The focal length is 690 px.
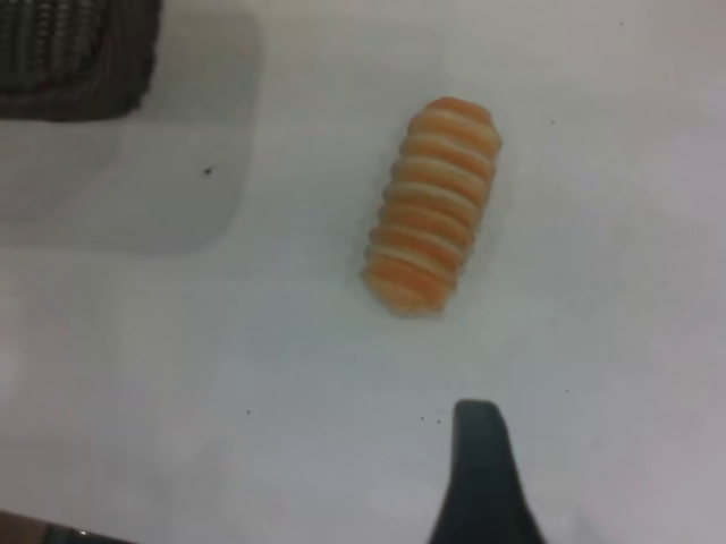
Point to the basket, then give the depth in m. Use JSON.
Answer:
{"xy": [67, 56], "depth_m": 0.469}

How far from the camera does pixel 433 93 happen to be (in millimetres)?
495

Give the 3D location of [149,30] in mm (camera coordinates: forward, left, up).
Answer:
(482, 144, 172)

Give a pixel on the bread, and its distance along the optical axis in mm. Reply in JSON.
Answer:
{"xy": [433, 204], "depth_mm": 418}

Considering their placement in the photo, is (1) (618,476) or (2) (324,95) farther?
(2) (324,95)

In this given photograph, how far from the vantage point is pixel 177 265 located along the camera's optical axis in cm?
46.5

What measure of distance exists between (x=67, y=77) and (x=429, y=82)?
250 mm

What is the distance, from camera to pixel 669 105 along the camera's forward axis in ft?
1.554

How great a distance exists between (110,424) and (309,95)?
0.863 ft

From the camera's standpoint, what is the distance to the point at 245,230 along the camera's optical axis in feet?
1.540

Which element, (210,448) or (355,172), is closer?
(210,448)

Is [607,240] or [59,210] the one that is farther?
[59,210]

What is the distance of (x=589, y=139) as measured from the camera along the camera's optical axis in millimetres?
470

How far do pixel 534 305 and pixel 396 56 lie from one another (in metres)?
0.212

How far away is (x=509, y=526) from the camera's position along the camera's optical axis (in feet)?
0.283

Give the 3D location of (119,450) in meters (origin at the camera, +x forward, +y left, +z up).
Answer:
(0.424, 0.145, -0.106)

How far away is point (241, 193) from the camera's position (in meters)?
0.480

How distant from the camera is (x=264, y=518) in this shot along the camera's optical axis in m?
0.402

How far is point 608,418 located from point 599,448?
0.018m
